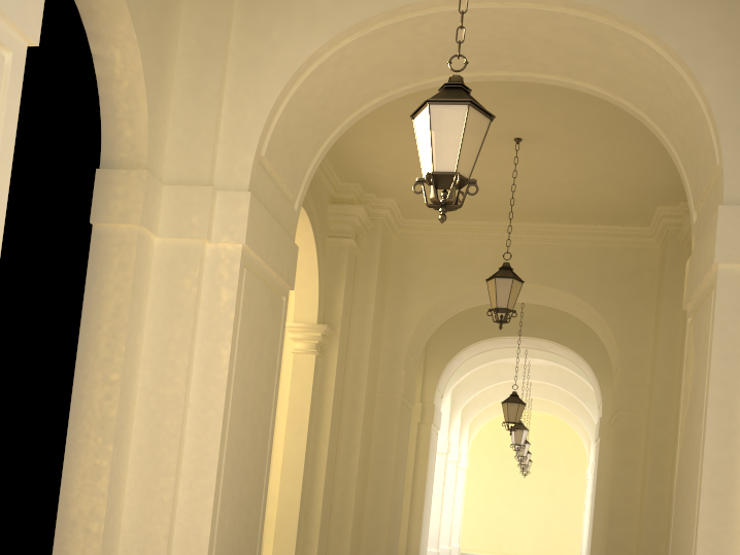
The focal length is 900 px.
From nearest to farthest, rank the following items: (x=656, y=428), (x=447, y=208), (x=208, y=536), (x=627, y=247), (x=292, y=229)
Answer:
(x=447, y=208) < (x=208, y=536) < (x=292, y=229) < (x=656, y=428) < (x=627, y=247)

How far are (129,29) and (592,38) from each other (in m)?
3.63

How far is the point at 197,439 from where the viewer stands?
703 cm

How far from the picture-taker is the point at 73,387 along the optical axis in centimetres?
690

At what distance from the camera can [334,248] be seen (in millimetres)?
14452

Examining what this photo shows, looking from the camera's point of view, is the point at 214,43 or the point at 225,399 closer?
the point at 225,399

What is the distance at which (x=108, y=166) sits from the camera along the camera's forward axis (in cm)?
733

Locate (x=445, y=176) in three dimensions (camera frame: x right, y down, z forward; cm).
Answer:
(44, -57, 546)

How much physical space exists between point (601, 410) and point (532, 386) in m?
13.0

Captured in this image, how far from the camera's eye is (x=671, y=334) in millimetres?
13894

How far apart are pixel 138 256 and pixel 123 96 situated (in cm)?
123

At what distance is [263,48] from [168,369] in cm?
272

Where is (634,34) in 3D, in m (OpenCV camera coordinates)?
(2.02, -1.82, 7.43)

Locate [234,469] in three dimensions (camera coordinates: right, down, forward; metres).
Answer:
(-1.12, 1.57, 7.32)

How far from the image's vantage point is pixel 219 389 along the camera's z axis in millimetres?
7100

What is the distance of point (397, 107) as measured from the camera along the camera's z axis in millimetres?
11901

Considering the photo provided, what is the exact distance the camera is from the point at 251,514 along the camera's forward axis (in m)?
7.79

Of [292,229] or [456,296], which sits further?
[456,296]

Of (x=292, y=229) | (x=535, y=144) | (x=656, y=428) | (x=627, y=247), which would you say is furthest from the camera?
(x=627, y=247)

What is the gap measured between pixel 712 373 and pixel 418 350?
34.0 ft

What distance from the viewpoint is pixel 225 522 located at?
713 cm

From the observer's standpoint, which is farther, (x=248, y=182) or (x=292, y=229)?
(x=292, y=229)

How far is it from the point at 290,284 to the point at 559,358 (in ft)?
56.9
